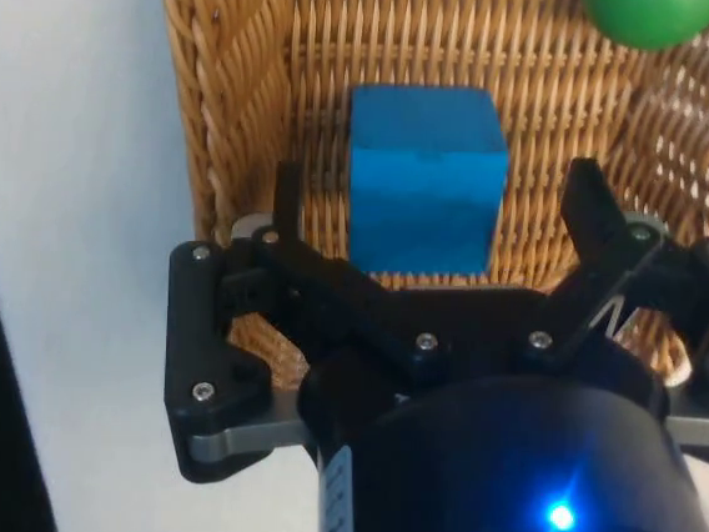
**will need to grip the blue cube, how wide is it
Report lengths in cm.**
~4.9 cm

**How far do you reckon the blue cube at pixel (422,177) is from the green ball at pixel (654,3) in cm?**
~8.2 cm

